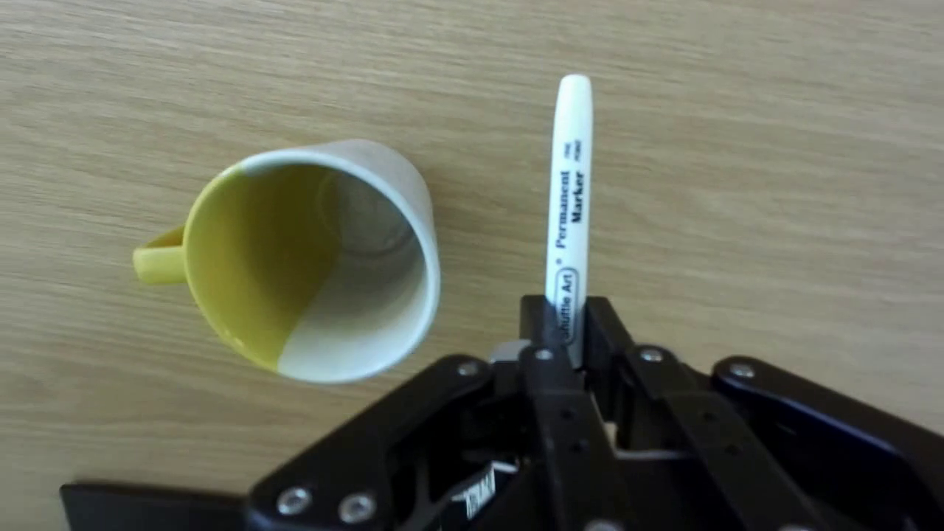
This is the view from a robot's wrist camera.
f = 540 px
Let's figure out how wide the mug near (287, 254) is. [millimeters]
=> Somewhere near 104 millimeters.
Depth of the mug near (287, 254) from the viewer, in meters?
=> Estimated at 0.278 meters.
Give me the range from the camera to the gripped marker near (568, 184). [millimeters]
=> It's 157 millimeters away.
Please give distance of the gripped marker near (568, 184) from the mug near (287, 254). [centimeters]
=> Straight line: 17.4 centimeters.
